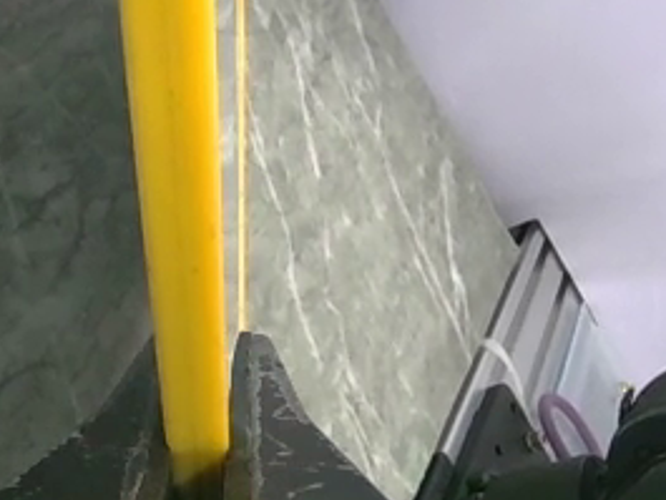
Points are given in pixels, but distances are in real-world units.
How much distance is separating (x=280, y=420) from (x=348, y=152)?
421 millimetres

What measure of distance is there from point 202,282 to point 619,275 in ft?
2.174

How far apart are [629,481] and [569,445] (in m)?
0.205

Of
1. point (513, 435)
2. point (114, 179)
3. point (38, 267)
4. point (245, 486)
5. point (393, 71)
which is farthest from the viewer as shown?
point (393, 71)

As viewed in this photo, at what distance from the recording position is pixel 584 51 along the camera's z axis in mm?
643

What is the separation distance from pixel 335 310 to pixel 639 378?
0.378 metres

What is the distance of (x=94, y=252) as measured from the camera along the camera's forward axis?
1.092ft

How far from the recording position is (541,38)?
2.125 feet

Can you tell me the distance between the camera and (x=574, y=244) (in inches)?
28.01

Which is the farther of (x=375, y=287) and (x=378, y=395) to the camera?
(x=375, y=287)

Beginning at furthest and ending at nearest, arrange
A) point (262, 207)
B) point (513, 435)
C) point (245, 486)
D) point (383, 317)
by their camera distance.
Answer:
point (513, 435), point (383, 317), point (262, 207), point (245, 486)

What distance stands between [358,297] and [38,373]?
0.205m

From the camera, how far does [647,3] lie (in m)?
0.618

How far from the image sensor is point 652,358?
2.412 feet

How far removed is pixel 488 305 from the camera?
59.7cm

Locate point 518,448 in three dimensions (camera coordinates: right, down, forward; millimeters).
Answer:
(99, 106, 536)

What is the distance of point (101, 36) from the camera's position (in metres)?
0.379

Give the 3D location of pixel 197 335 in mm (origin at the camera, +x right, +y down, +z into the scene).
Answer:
(-12, 8, 87)

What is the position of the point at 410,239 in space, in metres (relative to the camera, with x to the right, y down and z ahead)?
(0.042, -0.006, 0.542)

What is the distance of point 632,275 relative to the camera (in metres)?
0.709

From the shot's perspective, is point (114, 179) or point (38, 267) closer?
point (38, 267)

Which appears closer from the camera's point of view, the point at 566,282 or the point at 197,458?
the point at 197,458

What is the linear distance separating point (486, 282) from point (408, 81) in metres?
0.134
